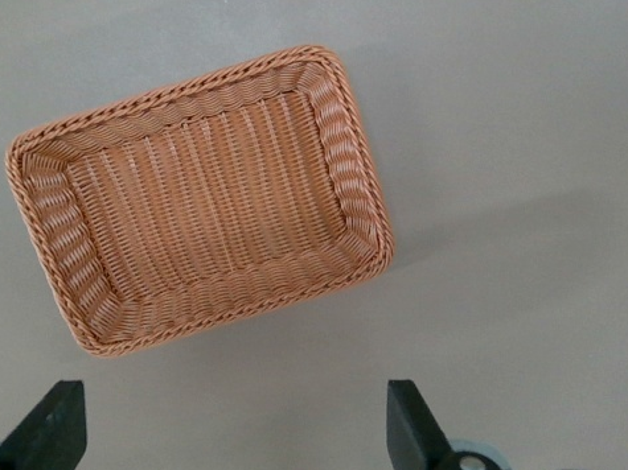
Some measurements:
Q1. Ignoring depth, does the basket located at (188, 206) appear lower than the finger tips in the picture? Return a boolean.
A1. false

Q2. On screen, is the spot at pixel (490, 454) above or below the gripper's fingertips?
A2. below

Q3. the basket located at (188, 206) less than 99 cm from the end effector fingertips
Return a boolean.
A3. true

